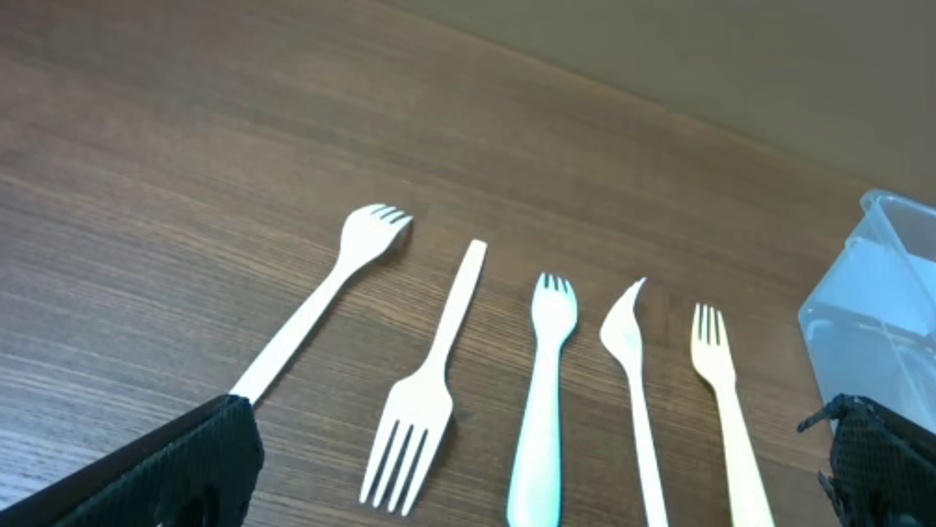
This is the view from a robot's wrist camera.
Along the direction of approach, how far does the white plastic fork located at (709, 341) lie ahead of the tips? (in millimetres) 218
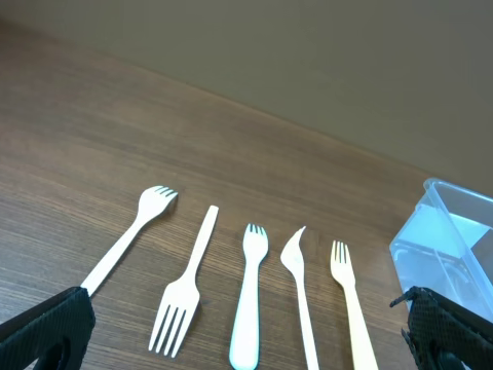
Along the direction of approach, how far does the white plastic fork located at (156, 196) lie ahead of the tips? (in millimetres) 225
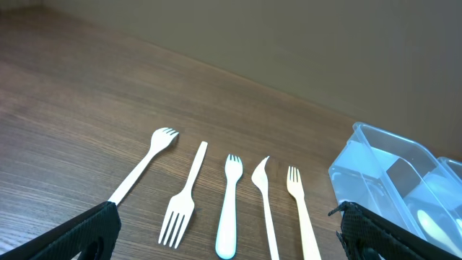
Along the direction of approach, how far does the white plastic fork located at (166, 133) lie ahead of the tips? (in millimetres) 230
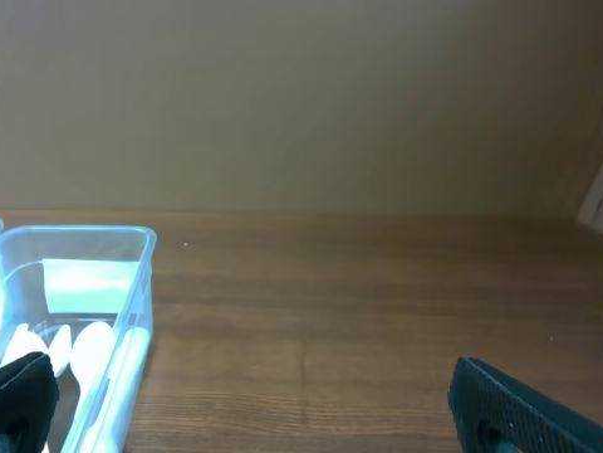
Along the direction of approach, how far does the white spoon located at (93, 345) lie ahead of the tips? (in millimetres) 200
